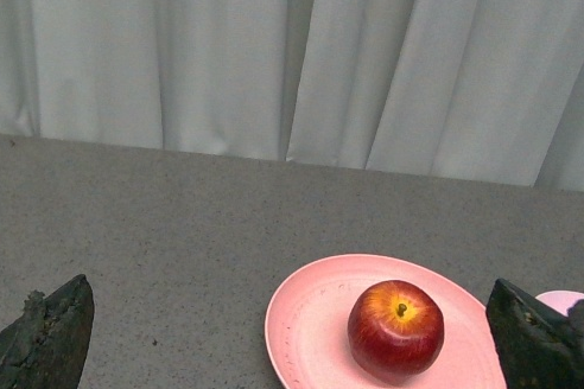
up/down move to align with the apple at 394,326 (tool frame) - down by 20.8 centimetres
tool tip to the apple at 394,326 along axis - 20.2 centimetres
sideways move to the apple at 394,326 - right by 11.3 centimetres
